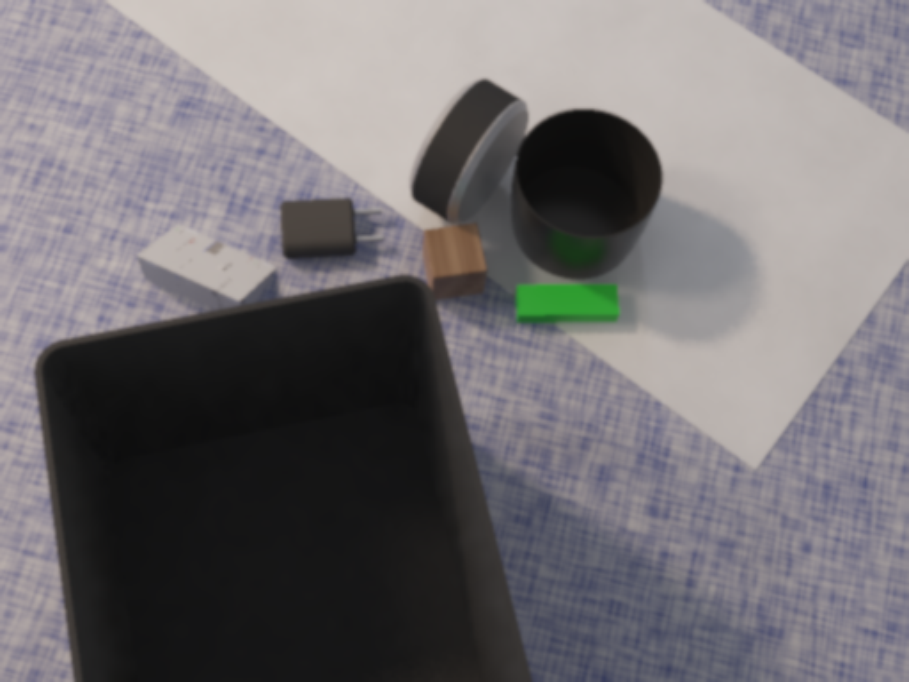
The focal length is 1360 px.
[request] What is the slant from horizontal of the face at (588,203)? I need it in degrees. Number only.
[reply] 0
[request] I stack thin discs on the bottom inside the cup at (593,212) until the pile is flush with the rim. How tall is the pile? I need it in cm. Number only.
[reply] 6
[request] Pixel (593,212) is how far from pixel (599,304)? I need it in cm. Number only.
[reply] 7
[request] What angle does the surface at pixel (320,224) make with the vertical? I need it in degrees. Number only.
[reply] 90
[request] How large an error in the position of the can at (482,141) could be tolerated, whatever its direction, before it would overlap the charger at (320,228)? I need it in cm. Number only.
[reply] 2
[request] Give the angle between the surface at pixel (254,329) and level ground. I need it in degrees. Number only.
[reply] 90
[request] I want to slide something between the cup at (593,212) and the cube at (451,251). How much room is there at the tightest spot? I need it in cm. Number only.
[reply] 2
